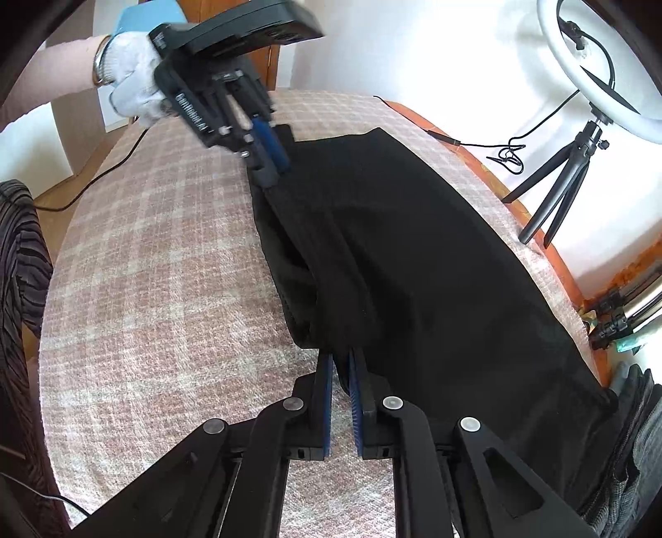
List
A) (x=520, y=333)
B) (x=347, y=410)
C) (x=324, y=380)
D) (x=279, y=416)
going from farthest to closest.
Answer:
1. (x=520, y=333)
2. (x=347, y=410)
3. (x=324, y=380)
4. (x=279, y=416)

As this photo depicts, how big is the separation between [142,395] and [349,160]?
0.912 feet

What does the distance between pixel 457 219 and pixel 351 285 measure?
0.493ft

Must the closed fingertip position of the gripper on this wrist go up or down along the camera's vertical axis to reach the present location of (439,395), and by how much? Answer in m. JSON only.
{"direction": "down", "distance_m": 0.029}

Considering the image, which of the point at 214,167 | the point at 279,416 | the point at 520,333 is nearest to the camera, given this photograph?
the point at 279,416

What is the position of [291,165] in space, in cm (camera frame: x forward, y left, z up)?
(22.9, 4.1, 11.8)

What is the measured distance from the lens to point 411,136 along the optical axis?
35.5cm

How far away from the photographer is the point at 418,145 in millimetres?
337

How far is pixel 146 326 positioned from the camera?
0.13 m

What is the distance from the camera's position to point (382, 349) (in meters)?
0.15

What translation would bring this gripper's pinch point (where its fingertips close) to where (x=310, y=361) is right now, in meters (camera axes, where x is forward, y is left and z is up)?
(0.011, 0.014, -0.007)

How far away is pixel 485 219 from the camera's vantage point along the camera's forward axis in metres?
0.26

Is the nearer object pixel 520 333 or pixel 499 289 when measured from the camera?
pixel 520 333

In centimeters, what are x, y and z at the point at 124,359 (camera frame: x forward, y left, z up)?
(11.5, 13.0, -4.6)

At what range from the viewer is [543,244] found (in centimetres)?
28.7

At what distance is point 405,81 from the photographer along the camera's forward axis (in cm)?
48.1

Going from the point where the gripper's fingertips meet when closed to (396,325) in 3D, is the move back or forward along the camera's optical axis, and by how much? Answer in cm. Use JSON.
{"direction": "forward", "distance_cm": 2.7}

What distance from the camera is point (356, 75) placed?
649 mm

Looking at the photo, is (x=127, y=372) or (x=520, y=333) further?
(x=520, y=333)

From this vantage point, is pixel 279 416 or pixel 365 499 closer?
pixel 279 416

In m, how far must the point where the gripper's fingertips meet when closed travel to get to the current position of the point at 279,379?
0.03

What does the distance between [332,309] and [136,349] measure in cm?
12.6

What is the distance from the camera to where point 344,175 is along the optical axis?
233 millimetres

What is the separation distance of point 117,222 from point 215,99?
140 millimetres

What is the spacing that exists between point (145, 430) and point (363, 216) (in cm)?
21.8

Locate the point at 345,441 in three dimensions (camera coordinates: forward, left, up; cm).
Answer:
(11.9, -0.6, -8.3)

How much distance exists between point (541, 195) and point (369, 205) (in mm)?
326
